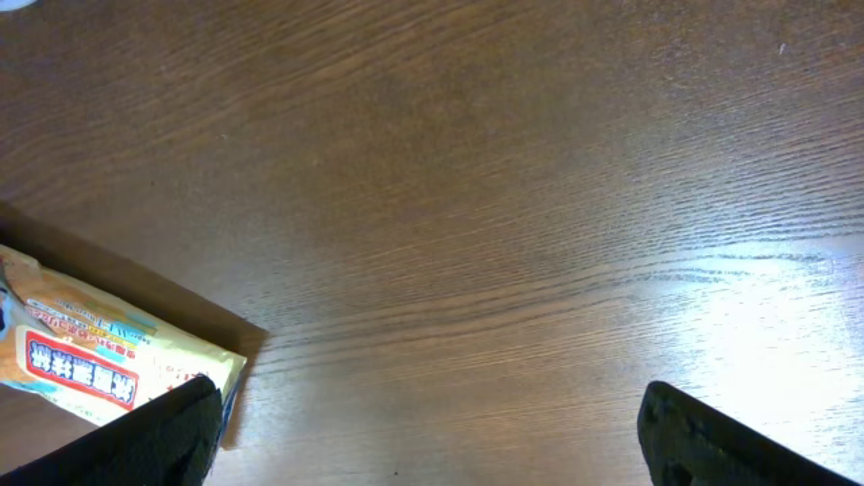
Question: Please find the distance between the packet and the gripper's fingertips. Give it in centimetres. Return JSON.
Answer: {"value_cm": 32.9}

